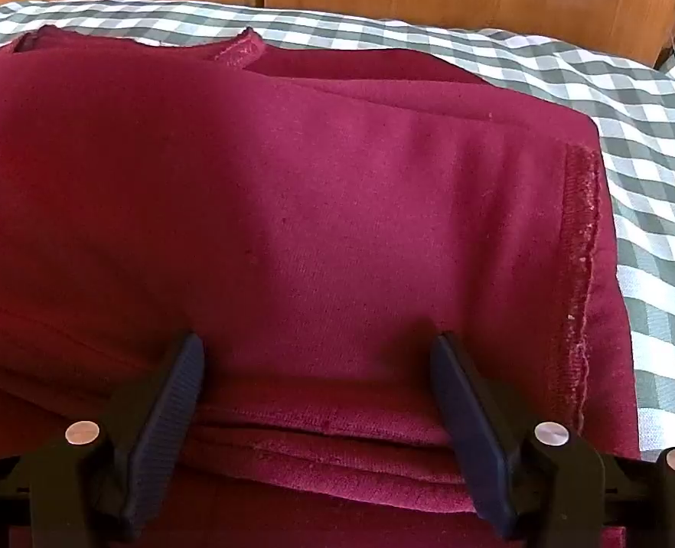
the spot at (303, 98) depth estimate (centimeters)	14.5
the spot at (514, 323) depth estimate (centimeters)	11.7
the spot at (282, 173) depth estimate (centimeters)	13.1
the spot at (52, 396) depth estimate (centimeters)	10.4
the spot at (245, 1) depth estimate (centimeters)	35.7
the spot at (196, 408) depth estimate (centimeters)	10.7
